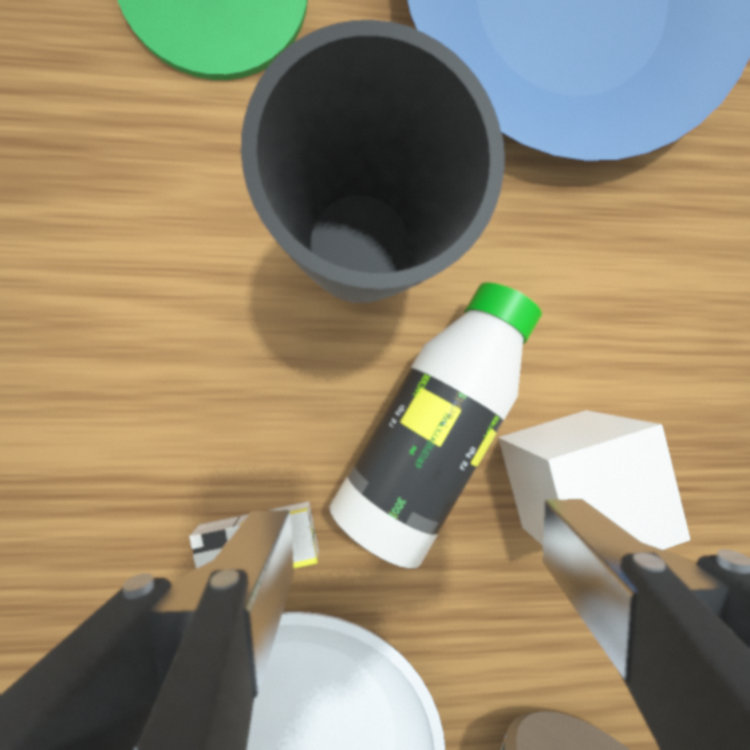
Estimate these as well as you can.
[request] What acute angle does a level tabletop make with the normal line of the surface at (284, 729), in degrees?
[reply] 90 deg
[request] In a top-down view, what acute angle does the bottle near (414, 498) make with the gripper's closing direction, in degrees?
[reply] 57 deg
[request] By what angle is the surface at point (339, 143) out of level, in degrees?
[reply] 84 deg
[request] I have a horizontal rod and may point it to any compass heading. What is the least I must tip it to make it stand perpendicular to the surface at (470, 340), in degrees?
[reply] 51 deg
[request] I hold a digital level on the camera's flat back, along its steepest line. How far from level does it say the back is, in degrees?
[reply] 5 deg
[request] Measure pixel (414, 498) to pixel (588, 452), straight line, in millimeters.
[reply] 70mm
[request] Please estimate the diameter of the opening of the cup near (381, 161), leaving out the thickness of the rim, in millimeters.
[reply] 63mm
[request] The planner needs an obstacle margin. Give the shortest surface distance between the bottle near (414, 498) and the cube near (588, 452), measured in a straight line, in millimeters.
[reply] 14mm
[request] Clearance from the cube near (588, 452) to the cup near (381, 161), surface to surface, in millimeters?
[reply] 83mm
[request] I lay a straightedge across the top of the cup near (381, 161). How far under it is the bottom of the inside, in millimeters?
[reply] 79mm
